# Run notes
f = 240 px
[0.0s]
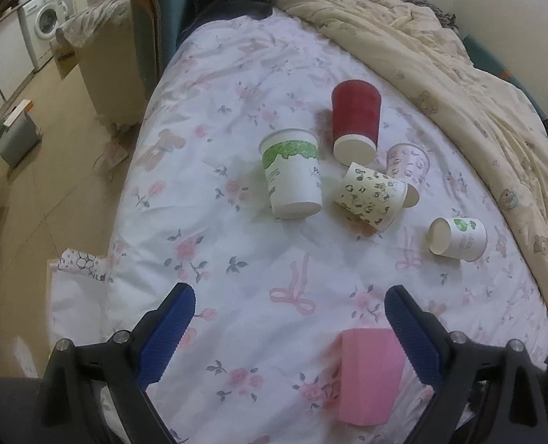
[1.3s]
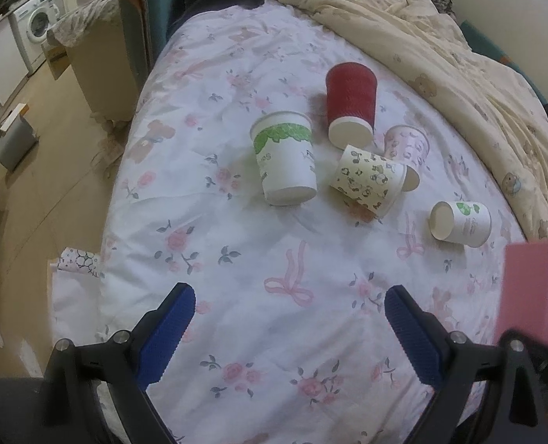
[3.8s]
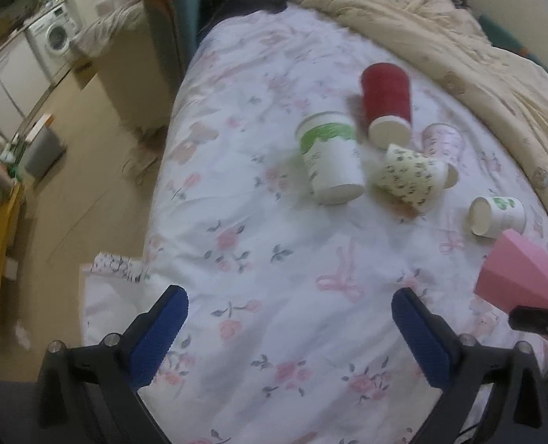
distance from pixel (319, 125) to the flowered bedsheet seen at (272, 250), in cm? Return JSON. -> {"result_cm": 13.5}
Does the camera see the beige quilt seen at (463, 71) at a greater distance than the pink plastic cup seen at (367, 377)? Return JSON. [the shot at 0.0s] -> {"result": true}
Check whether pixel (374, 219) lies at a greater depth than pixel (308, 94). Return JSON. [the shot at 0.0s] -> {"result": false}
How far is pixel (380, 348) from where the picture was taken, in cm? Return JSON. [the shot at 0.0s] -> {"result_cm": 17.9}
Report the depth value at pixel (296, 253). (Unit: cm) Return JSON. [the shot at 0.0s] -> {"result_cm": 25.9}
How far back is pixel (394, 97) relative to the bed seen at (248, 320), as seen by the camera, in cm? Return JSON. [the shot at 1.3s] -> {"result_cm": 20.0}
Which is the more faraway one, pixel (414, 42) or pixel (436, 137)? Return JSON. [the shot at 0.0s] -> {"result": "pixel (414, 42)"}
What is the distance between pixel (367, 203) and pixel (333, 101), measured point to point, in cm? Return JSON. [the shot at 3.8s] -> {"result_cm": 18.5}
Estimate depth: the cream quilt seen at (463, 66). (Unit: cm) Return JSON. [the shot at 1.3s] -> {"result_cm": 50.3}
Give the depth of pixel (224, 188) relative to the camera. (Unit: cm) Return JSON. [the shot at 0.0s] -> {"result_cm": 26.6}
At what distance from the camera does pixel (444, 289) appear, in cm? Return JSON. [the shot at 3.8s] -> {"result_cm": 22.3}
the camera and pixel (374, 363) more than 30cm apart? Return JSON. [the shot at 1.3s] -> {"result": false}
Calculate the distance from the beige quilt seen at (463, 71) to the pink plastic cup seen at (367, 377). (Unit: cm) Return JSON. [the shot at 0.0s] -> {"result_cm": 103.3}
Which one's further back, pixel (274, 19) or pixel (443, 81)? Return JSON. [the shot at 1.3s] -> {"result": "pixel (274, 19)"}
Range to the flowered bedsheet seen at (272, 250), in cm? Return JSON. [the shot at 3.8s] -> {"result_cm": 23.2}
